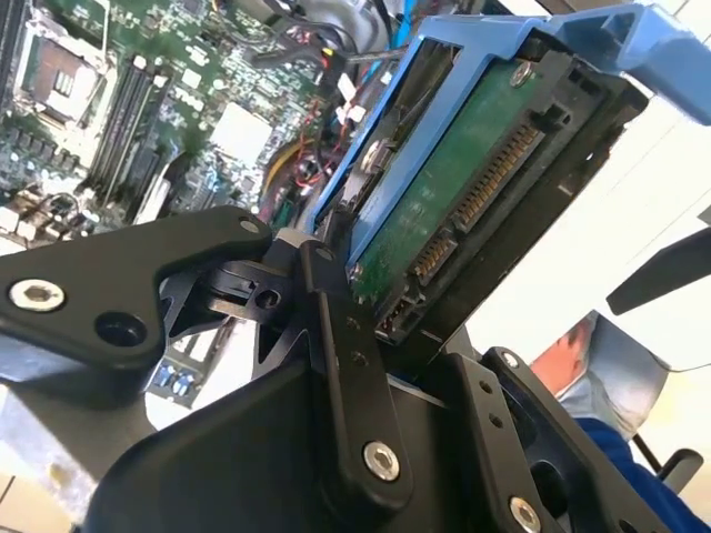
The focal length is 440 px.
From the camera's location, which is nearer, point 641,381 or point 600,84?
point 600,84

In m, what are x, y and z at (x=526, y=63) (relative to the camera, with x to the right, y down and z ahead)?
(0.036, -0.042, 0.092)

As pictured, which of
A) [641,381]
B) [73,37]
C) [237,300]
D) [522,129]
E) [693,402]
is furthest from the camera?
[693,402]

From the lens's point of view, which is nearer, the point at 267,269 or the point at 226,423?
the point at 226,423

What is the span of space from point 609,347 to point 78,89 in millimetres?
1135

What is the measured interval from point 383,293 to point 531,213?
40mm

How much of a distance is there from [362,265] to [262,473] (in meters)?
0.07

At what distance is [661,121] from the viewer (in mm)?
421

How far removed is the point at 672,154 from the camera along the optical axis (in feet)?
1.43

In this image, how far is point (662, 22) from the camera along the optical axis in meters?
0.07

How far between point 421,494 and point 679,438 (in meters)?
1.49

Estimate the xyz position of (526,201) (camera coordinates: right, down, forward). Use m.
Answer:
(0.036, -0.013, 0.091)

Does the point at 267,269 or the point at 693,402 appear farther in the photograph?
the point at 693,402

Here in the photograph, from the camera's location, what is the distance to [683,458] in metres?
1.09

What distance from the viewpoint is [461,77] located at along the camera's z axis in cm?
11.2

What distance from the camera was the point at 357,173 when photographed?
0.555 ft

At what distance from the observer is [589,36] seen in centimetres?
8.4

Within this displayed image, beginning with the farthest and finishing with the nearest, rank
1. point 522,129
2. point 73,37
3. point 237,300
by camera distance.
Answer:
point 73,37
point 237,300
point 522,129

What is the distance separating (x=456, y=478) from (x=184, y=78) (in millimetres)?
426

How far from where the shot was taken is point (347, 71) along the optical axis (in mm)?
363

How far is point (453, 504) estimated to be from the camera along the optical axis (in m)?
0.07

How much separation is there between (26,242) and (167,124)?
19.9 centimetres

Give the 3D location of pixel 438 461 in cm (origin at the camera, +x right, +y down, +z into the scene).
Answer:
(1.6, 3.7, 8.2)
